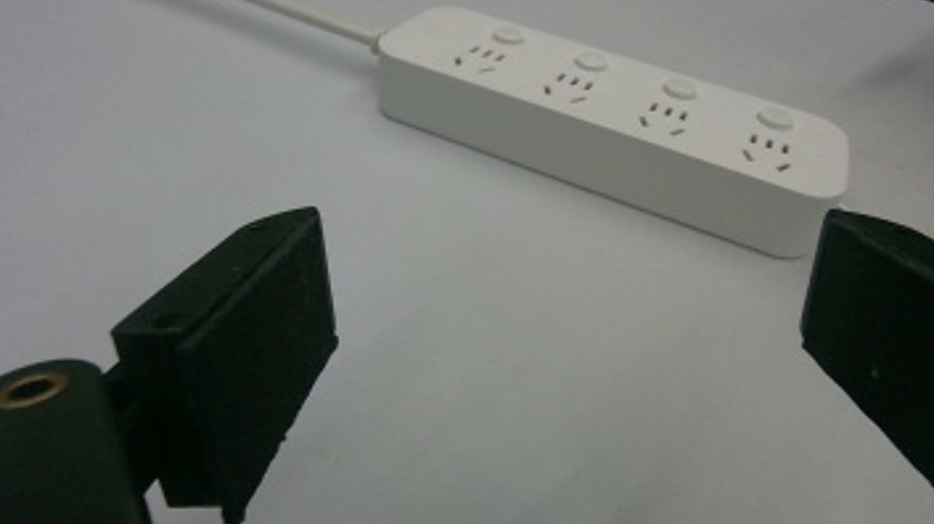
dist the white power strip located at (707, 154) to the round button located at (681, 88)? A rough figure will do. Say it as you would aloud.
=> Forty-nine millimetres
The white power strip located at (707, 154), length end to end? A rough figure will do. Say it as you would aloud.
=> One hundred ninety-three millimetres
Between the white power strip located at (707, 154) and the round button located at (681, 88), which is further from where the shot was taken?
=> The round button
